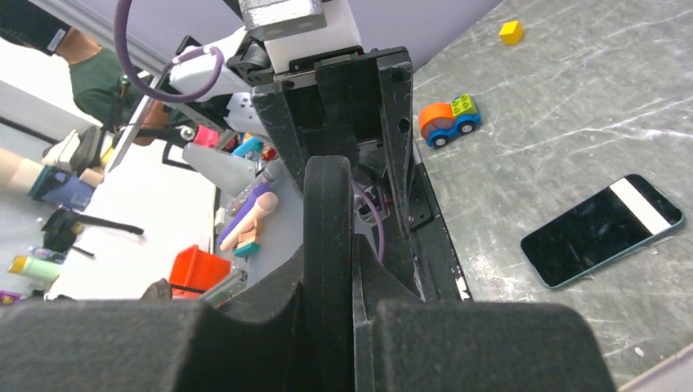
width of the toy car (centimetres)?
6.1 cm.
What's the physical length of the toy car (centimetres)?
9.6 cm.
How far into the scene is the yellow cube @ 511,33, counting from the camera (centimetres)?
57.0 cm.
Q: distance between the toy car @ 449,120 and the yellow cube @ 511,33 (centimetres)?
17.7 cm.
